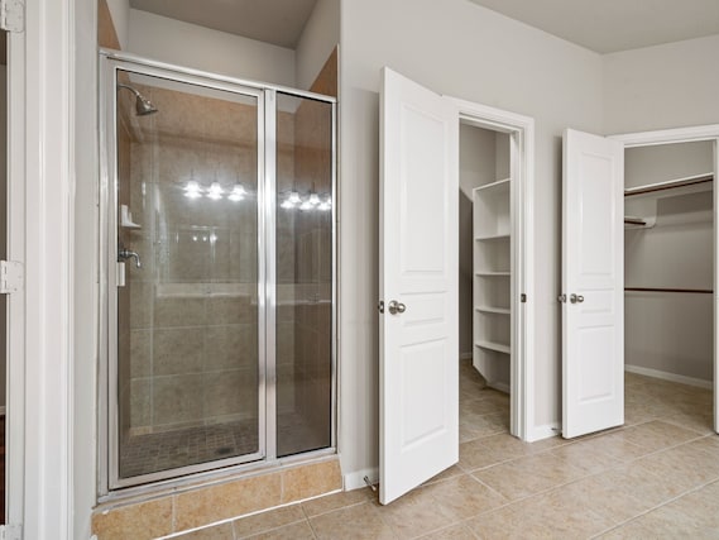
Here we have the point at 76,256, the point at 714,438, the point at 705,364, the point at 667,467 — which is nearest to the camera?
the point at 76,256

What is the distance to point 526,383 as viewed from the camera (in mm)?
2566

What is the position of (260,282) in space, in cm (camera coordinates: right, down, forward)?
(-54, 7, 200)

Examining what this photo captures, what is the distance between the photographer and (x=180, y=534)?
5.44ft

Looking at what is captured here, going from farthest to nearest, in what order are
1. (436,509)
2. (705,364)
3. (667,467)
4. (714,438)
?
(705,364) → (714,438) → (667,467) → (436,509)

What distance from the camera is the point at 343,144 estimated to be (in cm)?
202

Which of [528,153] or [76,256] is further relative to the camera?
[528,153]

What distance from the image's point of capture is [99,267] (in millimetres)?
1649

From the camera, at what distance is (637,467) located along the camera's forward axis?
2.22 m

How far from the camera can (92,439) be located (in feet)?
5.30

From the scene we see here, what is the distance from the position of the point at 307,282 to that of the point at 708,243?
174 inches

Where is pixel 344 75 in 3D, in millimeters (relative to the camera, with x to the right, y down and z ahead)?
(-83, -1076, 2012)

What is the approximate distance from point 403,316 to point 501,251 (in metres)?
2.40

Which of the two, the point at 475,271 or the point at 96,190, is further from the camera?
the point at 475,271

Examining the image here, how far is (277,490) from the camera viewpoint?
6.09 feet

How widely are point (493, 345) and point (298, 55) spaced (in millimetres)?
3123

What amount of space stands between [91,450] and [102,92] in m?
1.60

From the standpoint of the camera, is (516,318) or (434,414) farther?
(516,318)

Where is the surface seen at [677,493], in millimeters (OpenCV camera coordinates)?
(1709, 1200, 1944)

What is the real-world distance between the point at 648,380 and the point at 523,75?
146 inches

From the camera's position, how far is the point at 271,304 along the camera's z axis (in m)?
2.02

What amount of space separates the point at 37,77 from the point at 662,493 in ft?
11.0

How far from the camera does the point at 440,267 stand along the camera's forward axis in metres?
2.10
